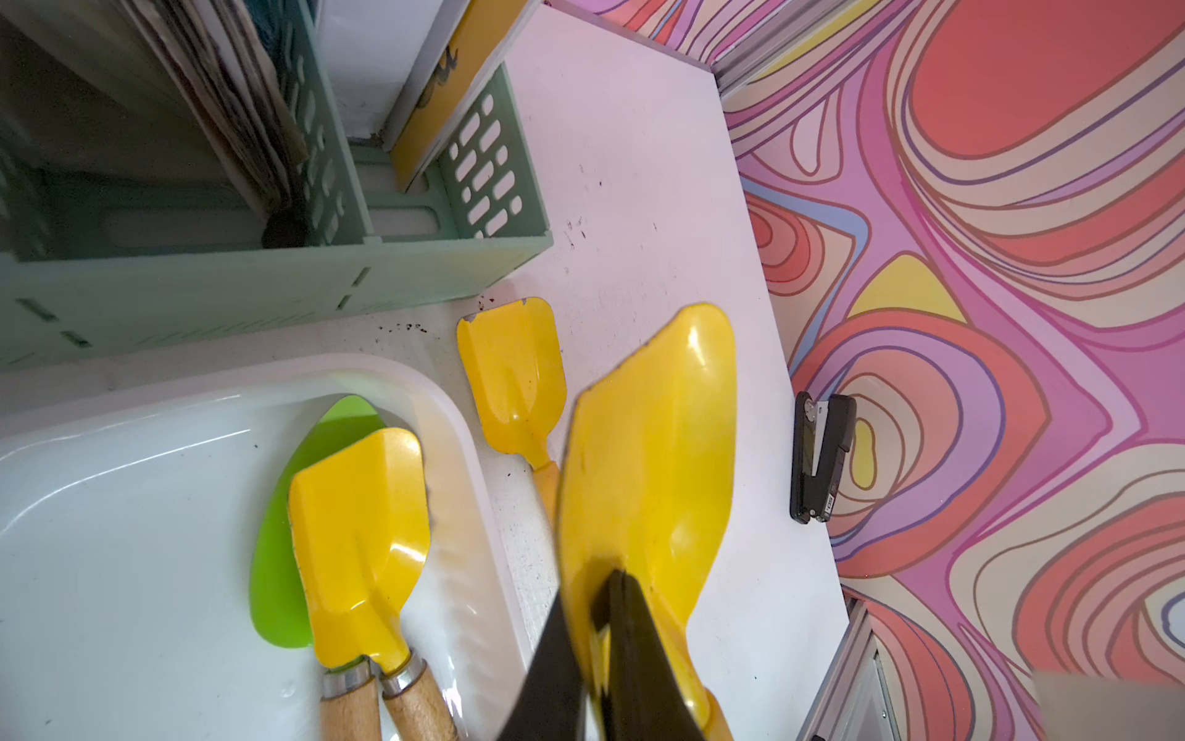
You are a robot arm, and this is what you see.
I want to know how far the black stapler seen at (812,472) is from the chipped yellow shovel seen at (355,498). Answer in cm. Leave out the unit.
49.9

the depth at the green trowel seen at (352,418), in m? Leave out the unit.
0.200

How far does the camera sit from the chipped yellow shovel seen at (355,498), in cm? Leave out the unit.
18.2

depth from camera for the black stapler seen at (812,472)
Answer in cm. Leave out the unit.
50.8

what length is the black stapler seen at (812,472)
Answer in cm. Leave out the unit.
13.6

